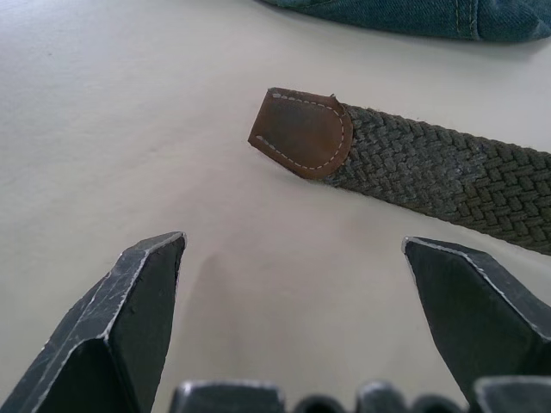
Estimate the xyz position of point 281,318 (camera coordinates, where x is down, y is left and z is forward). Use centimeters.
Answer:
(3.6, -0.2, 10.7)

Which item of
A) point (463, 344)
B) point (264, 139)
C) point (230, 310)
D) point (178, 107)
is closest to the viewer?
point (463, 344)

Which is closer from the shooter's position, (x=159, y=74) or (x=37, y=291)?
(x=37, y=291)

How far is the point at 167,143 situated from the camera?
0.486 feet

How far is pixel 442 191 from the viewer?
0.396 ft

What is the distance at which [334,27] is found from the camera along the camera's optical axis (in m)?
0.199

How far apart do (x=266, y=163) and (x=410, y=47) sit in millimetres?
115

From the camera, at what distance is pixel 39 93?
16.5 centimetres

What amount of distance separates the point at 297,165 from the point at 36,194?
0.336ft

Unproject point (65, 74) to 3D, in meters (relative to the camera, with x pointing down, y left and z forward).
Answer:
(-0.067, 0.109, 0.174)

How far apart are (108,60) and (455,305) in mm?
194

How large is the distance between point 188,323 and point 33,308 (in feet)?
0.163

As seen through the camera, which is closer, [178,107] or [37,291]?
[37,291]

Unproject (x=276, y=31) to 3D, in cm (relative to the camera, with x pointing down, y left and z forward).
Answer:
(-10.1, -0.1, 19.7)

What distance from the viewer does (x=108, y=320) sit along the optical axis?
5.9cm

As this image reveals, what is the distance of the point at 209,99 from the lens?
0.534ft

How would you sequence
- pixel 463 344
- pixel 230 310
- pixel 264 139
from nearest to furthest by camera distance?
pixel 463 344 → pixel 230 310 → pixel 264 139

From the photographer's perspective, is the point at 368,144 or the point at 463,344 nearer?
the point at 463,344

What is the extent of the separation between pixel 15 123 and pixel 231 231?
0.381 feet

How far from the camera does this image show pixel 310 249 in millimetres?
122

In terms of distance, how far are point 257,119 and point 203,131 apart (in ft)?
0.108

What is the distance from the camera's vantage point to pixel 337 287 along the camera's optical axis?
0.113m

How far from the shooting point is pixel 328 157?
0.128m
